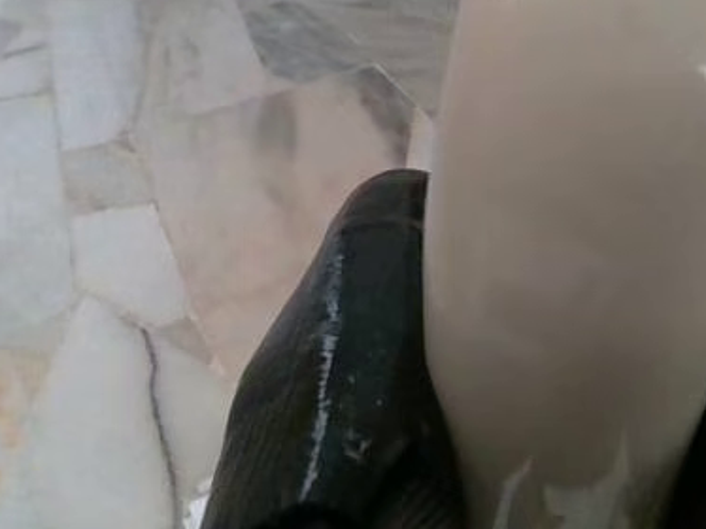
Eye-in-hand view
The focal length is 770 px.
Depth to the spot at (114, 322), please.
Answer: Approx. 87.6 cm
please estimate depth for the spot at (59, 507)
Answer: Approx. 76.1 cm
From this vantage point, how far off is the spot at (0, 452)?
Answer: Approx. 78.7 cm
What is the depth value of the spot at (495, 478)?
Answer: Approx. 6.3 cm
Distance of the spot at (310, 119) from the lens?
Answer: Approx. 109.4 cm
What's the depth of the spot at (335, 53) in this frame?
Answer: Approx. 118.9 cm
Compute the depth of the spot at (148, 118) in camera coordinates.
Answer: Approx. 106.2 cm
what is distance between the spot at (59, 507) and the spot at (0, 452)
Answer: Approx. 8.5 cm
